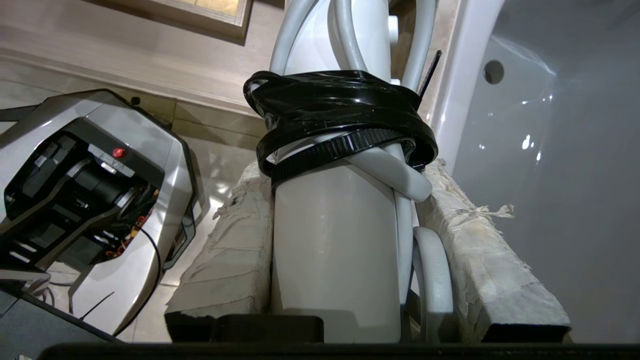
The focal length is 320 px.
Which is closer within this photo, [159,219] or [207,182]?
[159,219]

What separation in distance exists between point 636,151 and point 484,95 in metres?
0.402

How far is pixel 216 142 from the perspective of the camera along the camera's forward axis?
1.096 m

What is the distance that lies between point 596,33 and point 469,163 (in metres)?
0.452

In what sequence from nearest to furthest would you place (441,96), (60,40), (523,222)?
(441,96) < (60,40) < (523,222)

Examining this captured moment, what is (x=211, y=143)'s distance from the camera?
3.585 feet

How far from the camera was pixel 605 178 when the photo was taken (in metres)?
0.862

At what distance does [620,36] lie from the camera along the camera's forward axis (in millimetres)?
795

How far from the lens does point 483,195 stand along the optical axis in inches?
40.98

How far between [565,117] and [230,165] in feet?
3.633

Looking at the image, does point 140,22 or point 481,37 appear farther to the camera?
point 140,22

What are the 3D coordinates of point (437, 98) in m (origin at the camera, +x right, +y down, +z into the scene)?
(0.225, -0.162, 0.614)

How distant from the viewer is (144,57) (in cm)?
80.3

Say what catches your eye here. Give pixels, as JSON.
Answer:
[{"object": "black strap", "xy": [340, 120]}]

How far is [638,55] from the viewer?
2.636ft

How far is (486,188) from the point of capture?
1.040 m

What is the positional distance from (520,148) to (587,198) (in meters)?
0.240

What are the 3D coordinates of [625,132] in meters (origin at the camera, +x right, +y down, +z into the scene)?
(0.808, -0.134, 0.833)
